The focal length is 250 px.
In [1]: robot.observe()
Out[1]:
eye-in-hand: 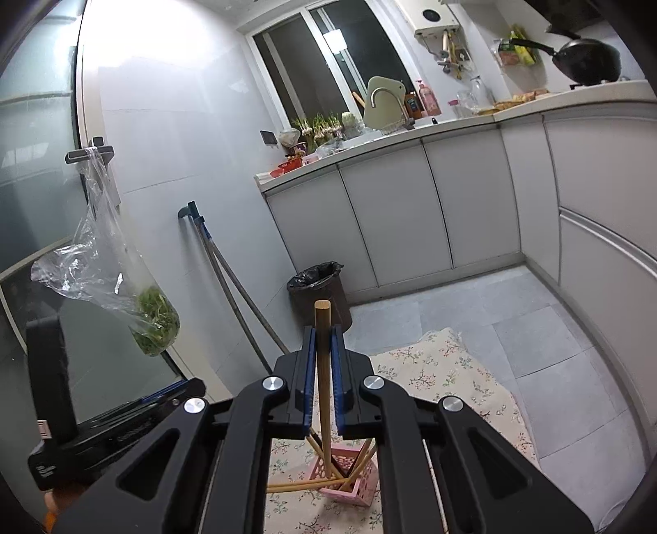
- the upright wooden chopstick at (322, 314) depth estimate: 12 centimeters
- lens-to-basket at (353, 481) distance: 26 centimeters
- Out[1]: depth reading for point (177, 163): 71 centimeters
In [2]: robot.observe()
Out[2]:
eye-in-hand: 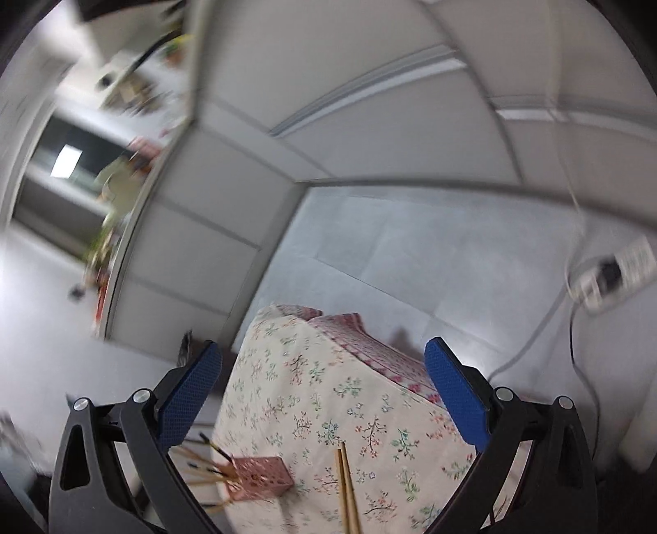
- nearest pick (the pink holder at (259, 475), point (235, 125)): the pink holder at (259, 475)
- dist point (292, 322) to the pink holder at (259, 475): 34 centimeters
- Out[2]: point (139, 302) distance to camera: 104 centimeters
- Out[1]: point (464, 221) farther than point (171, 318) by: 70 centimeters
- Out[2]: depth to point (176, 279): 112 centimeters
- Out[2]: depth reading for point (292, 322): 55 centimeters
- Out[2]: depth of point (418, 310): 60 centimeters
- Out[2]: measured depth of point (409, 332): 60 centimeters
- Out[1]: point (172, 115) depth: 69 centimeters
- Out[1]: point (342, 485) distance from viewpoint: 27 centimeters
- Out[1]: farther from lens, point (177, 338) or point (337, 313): point (337, 313)
